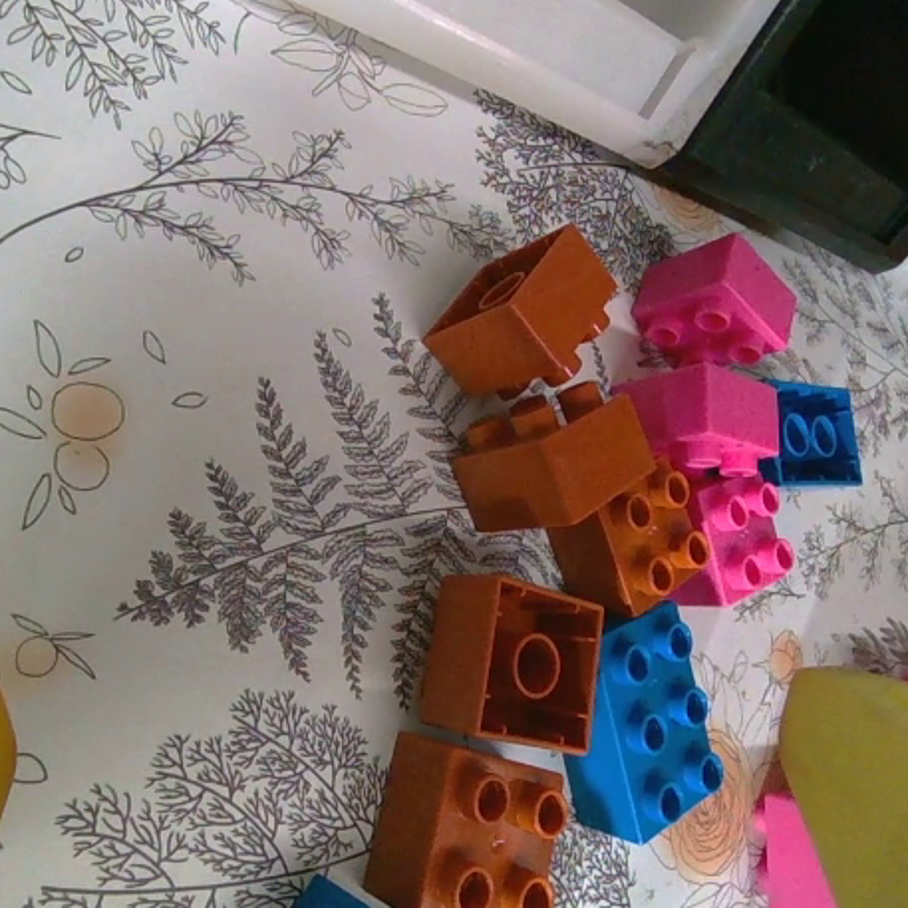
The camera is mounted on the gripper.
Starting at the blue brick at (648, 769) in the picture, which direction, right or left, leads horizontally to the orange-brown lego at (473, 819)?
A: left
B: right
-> A
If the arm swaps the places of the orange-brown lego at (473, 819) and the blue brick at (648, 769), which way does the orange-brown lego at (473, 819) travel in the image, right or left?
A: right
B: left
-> A
